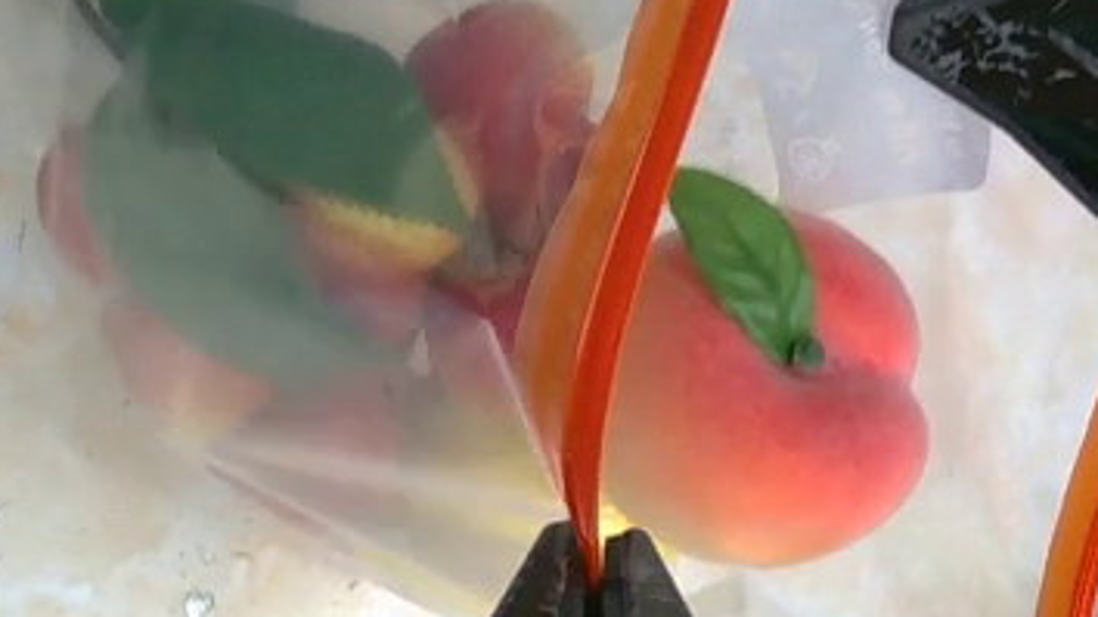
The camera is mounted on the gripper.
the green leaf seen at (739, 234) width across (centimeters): 1.9
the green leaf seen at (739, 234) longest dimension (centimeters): 4.1
